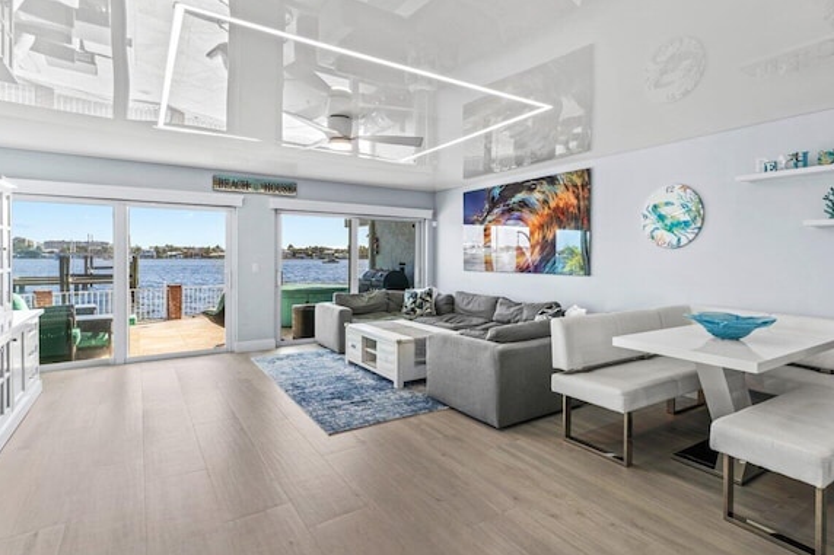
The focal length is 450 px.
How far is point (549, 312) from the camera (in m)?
5.066
